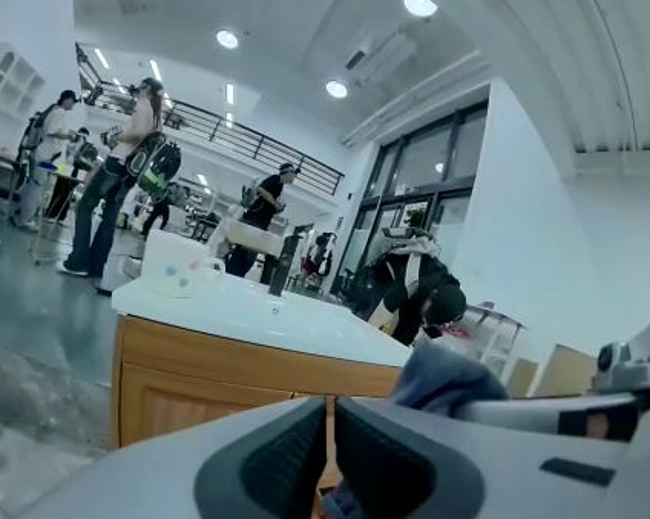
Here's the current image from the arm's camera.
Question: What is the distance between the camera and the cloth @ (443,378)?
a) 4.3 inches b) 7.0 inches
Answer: a

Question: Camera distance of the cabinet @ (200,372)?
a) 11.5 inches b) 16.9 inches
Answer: a

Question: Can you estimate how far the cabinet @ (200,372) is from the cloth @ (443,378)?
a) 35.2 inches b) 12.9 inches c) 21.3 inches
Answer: b

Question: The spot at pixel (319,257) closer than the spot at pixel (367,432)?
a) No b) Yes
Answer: a

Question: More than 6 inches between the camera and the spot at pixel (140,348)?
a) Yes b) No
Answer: a

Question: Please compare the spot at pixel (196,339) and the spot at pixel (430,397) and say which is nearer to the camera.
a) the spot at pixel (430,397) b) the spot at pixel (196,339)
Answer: a

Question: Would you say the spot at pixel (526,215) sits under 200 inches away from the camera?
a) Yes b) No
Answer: a

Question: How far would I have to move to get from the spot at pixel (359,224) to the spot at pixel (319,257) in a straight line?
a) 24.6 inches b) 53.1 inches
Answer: b

